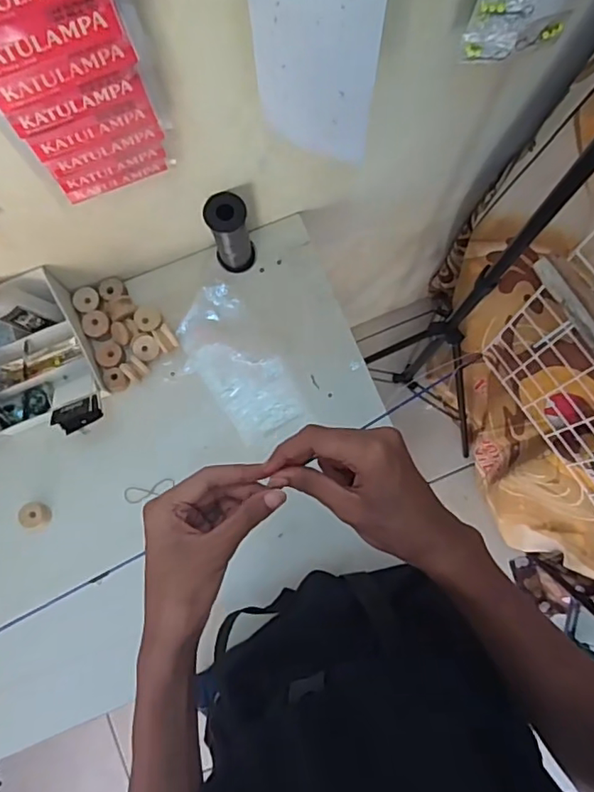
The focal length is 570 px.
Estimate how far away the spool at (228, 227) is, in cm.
70.8
